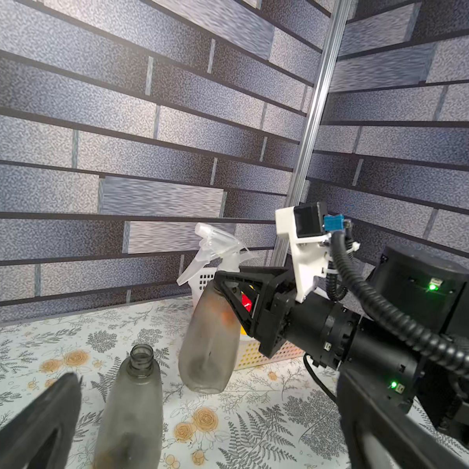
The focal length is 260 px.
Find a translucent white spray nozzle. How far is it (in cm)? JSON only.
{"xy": [218, 245], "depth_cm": 30.6}
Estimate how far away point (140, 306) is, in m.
0.66
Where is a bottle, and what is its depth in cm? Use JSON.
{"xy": [129, 435], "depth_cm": 28.7}
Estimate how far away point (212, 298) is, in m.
0.32
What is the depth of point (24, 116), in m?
0.48
